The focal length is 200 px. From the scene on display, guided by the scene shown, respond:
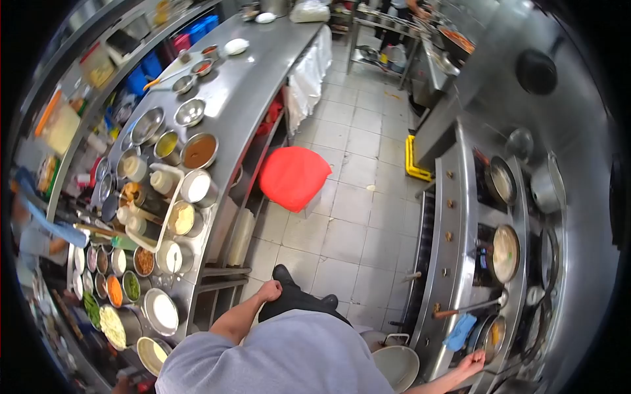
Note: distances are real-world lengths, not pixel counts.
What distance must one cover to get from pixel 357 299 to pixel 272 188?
3.190ft

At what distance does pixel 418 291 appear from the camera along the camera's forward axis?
1.146m

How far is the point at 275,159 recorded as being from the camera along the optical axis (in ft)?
3.801

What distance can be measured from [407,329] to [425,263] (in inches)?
19.12

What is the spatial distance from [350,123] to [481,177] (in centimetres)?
124.9

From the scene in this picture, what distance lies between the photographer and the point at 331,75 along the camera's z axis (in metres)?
2.011

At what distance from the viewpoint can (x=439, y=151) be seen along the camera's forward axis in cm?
114.5

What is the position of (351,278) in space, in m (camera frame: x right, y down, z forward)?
(0.240, 0.576, 1.362)

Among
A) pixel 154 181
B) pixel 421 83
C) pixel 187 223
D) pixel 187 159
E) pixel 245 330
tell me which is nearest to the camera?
pixel 245 330

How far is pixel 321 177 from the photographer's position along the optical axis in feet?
3.790

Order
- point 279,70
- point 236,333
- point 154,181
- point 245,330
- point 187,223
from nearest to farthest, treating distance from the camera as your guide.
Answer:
point 236,333 < point 245,330 < point 154,181 < point 187,223 < point 279,70

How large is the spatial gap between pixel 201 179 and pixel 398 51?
2.139 meters

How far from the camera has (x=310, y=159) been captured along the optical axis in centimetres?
117.4

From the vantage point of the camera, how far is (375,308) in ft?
4.190

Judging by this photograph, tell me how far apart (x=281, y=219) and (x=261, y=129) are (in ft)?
2.215

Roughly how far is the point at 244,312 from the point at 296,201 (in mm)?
697

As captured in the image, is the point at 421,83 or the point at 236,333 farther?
the point at 421,83

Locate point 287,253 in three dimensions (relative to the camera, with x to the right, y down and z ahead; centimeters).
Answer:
(-21.5, 39.2, 139.8)

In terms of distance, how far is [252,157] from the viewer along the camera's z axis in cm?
106.2

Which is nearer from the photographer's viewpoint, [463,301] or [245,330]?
[245,330]

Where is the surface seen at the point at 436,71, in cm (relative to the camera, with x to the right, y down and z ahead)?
(89.8, -96.3, 110.8)

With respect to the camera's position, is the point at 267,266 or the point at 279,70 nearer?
the point at 279,70

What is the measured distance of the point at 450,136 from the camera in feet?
3.303
